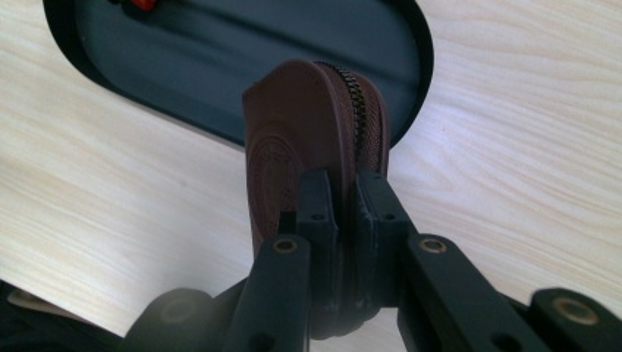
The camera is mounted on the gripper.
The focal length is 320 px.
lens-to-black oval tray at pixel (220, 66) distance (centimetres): 25.9
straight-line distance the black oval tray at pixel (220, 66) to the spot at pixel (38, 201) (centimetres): 20.0
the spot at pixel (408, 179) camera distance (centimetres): 25.8
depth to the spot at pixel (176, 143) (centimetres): 26.7
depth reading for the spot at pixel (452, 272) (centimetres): 6.2
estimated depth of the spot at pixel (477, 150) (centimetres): 25.3
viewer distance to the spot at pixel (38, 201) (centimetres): 27.8
